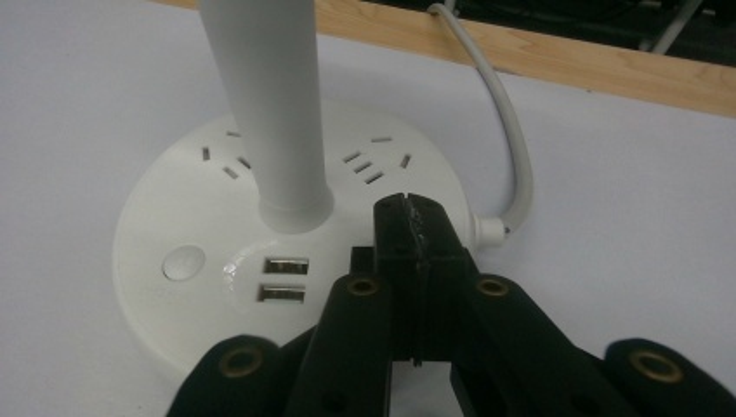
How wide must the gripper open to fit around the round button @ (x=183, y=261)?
Something like 12mm.

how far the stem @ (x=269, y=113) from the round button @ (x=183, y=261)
Somewhere around 56mm.

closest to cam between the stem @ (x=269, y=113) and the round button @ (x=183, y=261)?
The stem, by the look of it.

